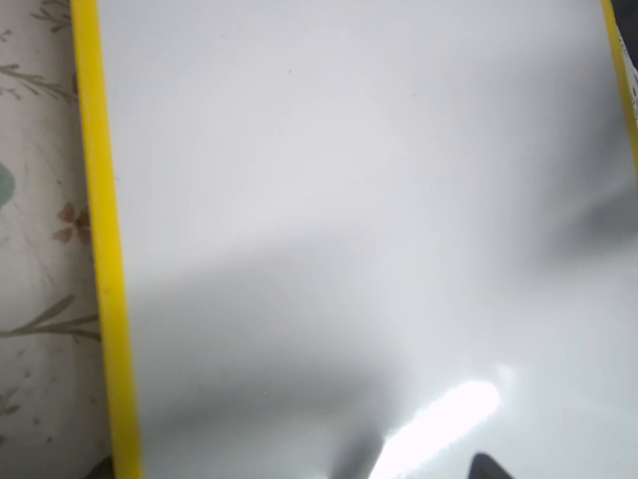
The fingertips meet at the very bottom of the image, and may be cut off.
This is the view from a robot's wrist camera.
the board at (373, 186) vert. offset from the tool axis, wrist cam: 5 cm up
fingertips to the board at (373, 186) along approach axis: 5 cm
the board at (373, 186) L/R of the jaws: Right
